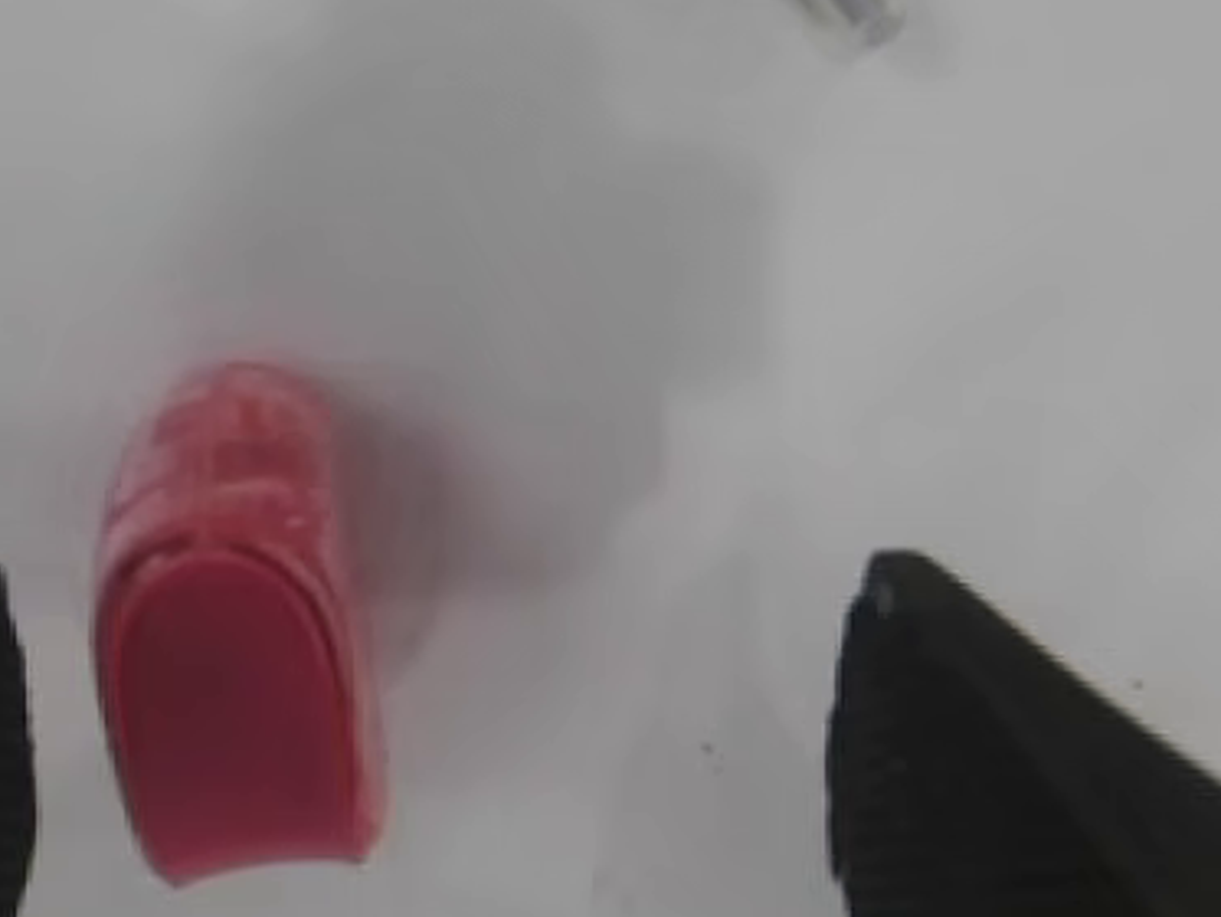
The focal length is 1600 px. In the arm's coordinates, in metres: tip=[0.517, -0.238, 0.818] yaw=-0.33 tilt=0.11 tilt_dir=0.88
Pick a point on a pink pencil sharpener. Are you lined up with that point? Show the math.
Pink pencil sharpener: at (240, 627)
Going straight down, the gripper lands at: (406, 436)
Offset right in the image: about -0.014 m
Offset up in the image: about 0.001 m
Image right, in the arm's axes = (cos(yaw), sin(yaw)) = (cos(-0.33), sin(-0.33)) = (0.946, -0.324)
Image up, in the arm's axes = (-sin(yaw), cos(yaw)) = (0.324, 0.946)
Move = offset right * image right + offset up * image up = -0.014 * (0.946, -0.324) + 0.001 * (0.324, 0.946) = (-0.013, 0.005) m
Goal = tip + move = (0.517, -0.238) + (-0.013, 0.005) = (0.504, -0.233) m
Length of the move = sqrt((-0.013)^2 + 0.005^2) = 0.014 m
Lined up (within 0.02 m)? 0.014 < 0.02, so yes
